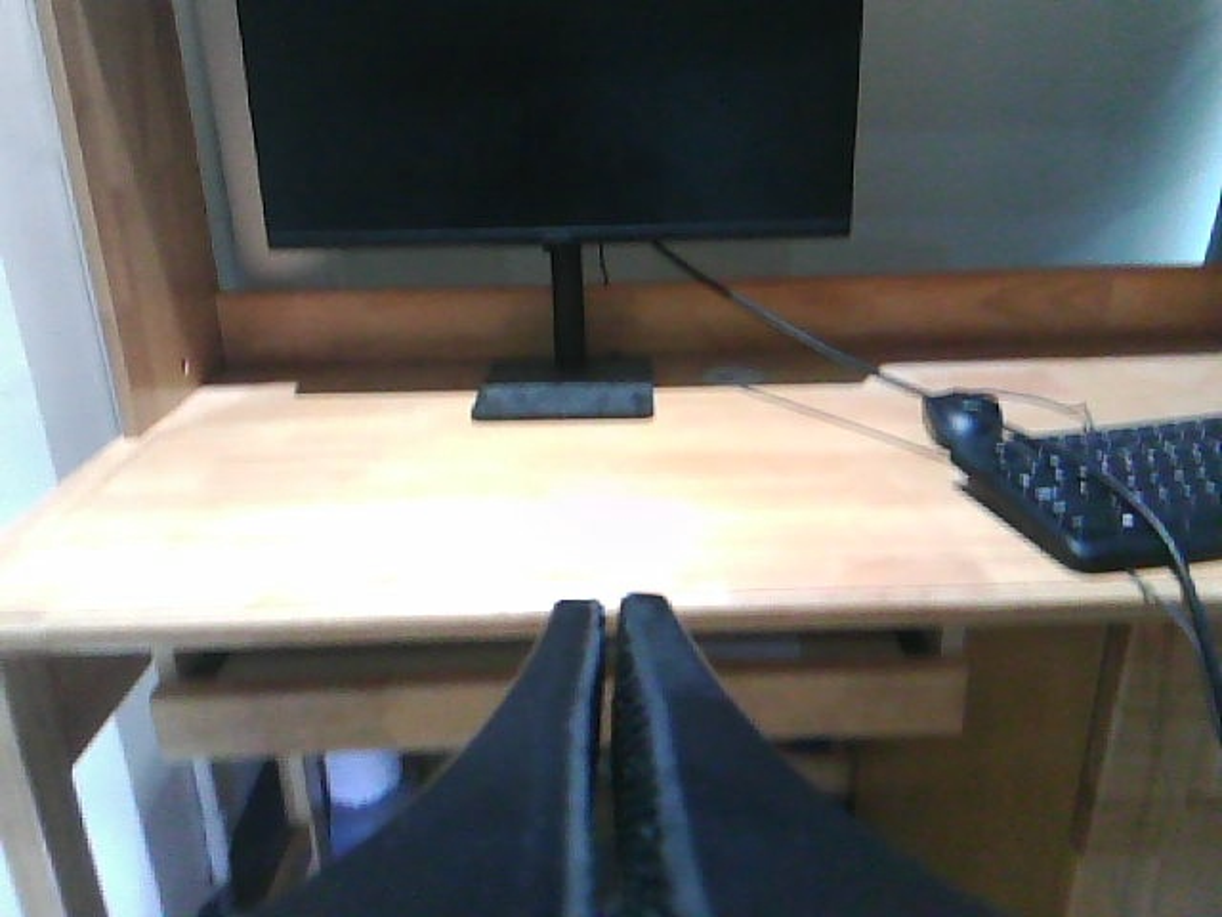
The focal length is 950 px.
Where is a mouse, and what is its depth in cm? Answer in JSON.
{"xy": [965, 411], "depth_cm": 78.5}
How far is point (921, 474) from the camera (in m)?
0.742
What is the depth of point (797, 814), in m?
0.072
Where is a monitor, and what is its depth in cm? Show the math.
Pixel: (543, 113)
Endpoints: (262, 200), (852, 200)
Apparent size = 852 − 262 = 590 px
Actual size ≈ 53.0 cm
Depth = focal length × actual size ÷ apparent size = 950 × 53.0 ÷ 590 = 85.3 cm
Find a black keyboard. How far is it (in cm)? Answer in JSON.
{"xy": [1186, 482], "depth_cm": 64.8}
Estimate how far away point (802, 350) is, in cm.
105.0
